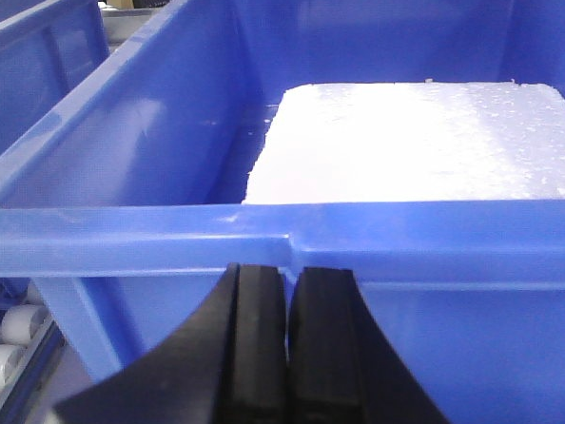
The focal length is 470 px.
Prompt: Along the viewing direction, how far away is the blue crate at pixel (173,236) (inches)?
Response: Around 5.6 in.

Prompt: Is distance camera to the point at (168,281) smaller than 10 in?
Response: yes

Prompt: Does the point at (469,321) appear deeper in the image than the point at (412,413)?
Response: yes

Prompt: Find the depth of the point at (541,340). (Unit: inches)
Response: 6.7 in.

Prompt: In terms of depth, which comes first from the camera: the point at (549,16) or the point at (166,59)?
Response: The point at (166,59) is nearer the lens.

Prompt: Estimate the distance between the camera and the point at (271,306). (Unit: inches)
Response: Depth: 4.0 in.

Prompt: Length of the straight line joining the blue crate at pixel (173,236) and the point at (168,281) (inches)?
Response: That's roughly 1.3 in.

